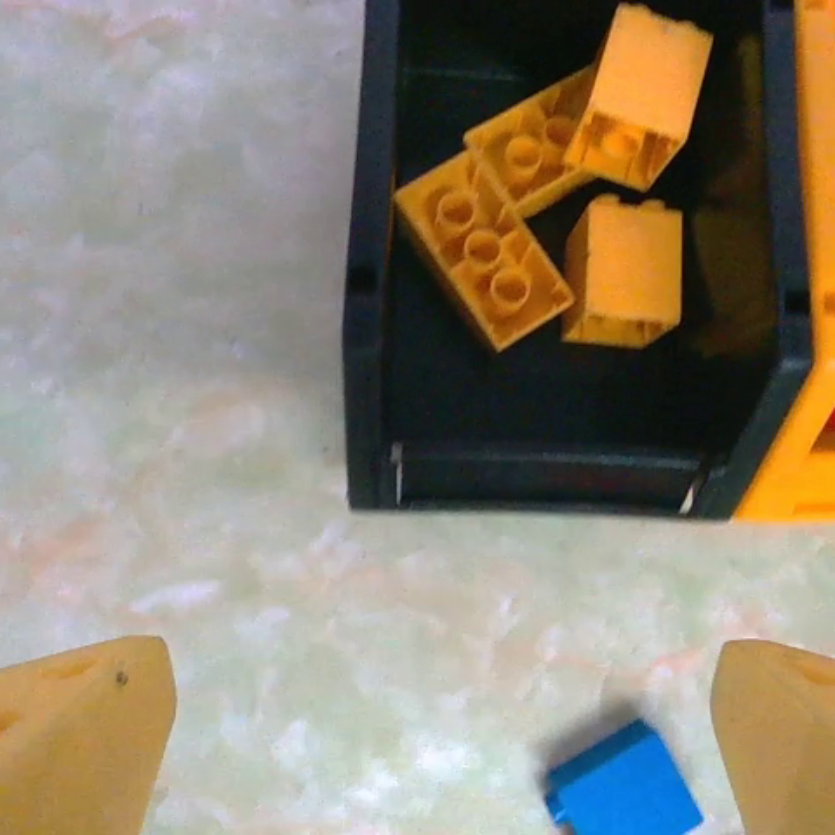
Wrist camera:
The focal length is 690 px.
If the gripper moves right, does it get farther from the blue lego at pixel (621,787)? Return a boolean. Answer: false
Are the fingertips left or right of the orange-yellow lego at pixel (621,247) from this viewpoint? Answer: left
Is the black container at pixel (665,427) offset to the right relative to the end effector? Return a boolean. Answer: true
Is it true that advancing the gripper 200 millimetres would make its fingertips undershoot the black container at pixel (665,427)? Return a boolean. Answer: false
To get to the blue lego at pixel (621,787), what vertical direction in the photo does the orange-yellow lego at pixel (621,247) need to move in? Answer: down
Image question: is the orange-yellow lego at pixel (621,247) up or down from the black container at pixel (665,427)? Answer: up
